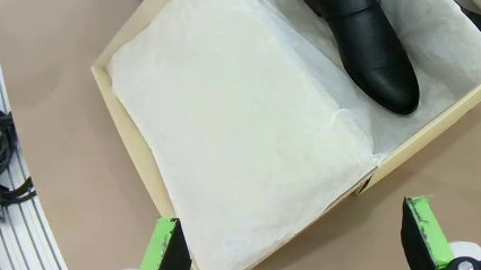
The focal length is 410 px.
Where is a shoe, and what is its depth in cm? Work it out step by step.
Position in the image: (375, 59)
Edge pixels: (337, 42), (384, 13)
Apparent size = sqrt((384 - 337)^2 + (42 - 13)^2) = 55 px
Actual size: about 6.8 cm
Distance from the camera = focal length * actual size / apparent size = 410 * 6.8 / 55 = 50.7 cm
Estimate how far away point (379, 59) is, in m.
0.47
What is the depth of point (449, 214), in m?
0.43
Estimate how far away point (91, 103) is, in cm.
56.7
